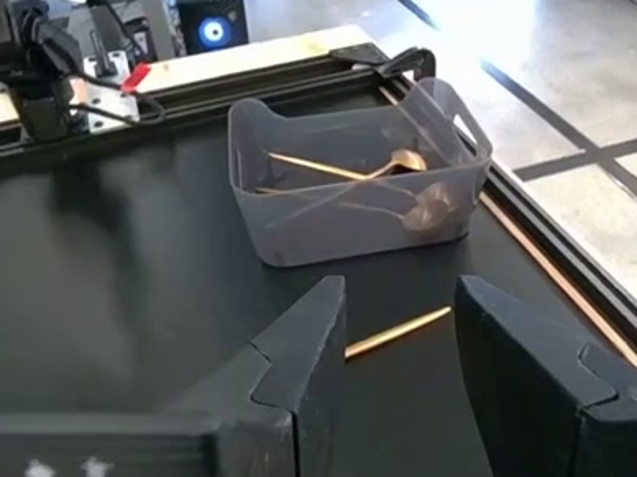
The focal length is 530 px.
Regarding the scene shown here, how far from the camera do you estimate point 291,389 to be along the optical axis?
2.52 inches

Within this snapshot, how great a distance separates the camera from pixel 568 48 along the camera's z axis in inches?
94.43

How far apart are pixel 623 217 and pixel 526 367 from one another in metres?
1.735

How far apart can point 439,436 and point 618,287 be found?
17.2cm

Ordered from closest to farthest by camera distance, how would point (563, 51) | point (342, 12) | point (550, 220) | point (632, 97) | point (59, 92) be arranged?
point (550, 220) < point (59, 92) < point (632, 97) < point (563, 51) < point (342, 12)

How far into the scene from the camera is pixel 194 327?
39.6 cm

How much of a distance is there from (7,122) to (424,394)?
1.682 ft

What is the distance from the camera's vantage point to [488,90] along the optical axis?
215.9cm

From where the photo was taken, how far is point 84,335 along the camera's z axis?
400mm

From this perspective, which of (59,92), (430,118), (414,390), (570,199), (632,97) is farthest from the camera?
(632,97)

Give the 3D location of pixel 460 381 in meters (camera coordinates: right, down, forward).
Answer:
(0.094, 0.093, 0.347)

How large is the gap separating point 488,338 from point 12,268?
1.515ft

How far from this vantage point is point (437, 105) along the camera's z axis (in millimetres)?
469

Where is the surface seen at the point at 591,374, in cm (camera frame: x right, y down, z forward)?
(3.4, 1.7, 6.4)

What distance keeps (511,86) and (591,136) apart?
1.494 ft

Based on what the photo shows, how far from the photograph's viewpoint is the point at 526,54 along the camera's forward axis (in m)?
2.372

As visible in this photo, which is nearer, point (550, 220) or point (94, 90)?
point (550, 220)

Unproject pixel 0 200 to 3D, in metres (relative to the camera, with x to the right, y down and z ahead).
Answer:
(-0.296, -0.036, 0.521)

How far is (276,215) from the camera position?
390 millimetres

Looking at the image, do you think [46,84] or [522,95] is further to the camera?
[522,95]

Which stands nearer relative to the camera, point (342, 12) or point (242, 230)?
point (242, 230)

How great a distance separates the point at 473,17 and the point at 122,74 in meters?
2.547

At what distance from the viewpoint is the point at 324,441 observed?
0.263ft
